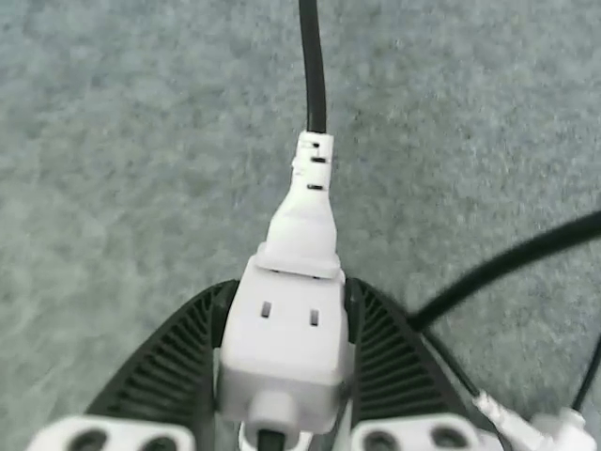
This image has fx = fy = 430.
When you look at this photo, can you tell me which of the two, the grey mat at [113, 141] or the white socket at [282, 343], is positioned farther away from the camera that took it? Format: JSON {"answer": "grey mat"}
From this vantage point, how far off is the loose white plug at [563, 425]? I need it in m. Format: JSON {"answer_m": 0.222}
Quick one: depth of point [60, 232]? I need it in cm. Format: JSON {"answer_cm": 19.3}
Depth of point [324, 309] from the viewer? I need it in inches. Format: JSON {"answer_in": 4.6}
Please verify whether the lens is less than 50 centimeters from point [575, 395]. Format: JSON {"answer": true}
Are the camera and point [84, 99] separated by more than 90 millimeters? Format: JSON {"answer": true}
